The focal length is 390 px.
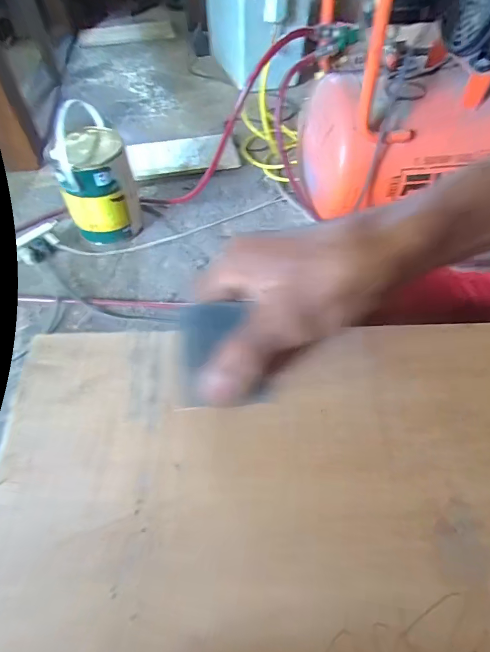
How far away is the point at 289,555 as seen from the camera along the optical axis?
149 millimetres

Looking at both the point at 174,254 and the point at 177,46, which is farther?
the point at 177,46

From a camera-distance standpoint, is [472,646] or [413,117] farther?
[413,117]

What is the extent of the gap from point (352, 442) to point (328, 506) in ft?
0.10

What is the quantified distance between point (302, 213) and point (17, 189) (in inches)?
31.93

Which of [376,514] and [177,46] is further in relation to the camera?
[177,46]

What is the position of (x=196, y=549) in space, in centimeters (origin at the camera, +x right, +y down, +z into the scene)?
(-1.9, 8.7, 15.0)

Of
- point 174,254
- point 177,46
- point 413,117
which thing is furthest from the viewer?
point 177,46

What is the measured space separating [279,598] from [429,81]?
2.888 ft

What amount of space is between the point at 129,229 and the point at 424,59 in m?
0.73

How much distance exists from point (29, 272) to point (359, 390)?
90.2 cm

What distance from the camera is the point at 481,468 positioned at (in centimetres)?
16.7

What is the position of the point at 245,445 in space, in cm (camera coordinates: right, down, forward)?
(0.0, 5.4, 17.4)

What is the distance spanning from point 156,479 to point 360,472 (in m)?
0.09

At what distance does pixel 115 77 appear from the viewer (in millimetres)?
1459

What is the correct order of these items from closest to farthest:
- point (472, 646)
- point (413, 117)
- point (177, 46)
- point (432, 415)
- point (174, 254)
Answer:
point (472, 646), point (432, 415), point (413, 117), point (174, 254), point (177, 46)

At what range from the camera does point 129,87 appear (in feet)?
4.71

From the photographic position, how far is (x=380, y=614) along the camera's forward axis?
0.14m

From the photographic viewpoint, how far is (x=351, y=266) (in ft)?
0.56

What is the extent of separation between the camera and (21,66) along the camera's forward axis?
4.183ft

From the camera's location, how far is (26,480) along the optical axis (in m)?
0.17

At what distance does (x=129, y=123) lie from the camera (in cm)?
126.7

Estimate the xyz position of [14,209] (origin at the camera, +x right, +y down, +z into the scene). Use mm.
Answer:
(-642, -326, 1078)
